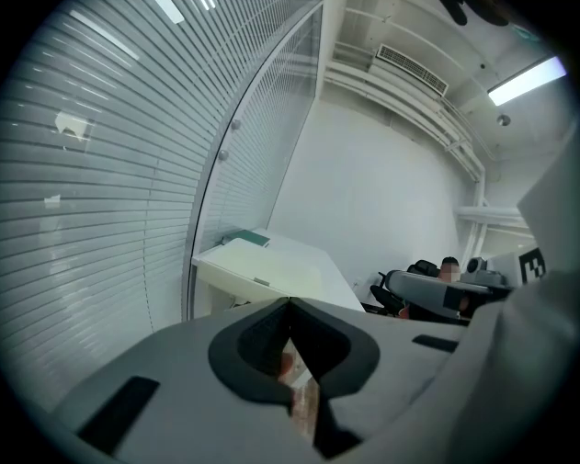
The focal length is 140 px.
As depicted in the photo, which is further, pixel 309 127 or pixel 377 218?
pixel 377 218

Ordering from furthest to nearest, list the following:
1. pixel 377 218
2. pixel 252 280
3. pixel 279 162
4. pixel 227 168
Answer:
1. pixel 377 218
2. pixel 279 162
3. pixel 227 168
4. pixel 252 280

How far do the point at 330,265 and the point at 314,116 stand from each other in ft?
5.53

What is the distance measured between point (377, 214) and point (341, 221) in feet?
1.72

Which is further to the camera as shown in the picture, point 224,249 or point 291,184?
point 291,184

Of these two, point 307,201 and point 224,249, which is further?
point 307,201

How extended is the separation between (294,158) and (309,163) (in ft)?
0.57

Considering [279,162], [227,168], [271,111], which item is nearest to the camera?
[227,168]

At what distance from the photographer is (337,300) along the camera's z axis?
1.469 ft

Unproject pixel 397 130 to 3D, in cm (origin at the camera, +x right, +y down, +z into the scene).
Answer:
(156.5, -146.6, 144.2)

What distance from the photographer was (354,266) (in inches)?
68.87

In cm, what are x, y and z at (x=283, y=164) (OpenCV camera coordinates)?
(-6.2, -65.5, 127.0)

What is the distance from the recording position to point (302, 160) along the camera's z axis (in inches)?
57.22

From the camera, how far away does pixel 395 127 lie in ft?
4.70

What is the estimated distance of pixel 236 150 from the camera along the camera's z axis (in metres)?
0.49

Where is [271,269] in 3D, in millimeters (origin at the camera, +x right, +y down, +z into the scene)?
(-51, 105, 376)

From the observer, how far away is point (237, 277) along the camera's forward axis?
0.30 m

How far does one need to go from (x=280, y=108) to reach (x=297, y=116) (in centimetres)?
49.5

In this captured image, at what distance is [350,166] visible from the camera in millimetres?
1500

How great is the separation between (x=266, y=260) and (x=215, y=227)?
295 millimetres

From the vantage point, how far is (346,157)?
4.848 feet

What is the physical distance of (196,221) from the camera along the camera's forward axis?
0.38m

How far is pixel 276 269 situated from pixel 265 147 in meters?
0.70
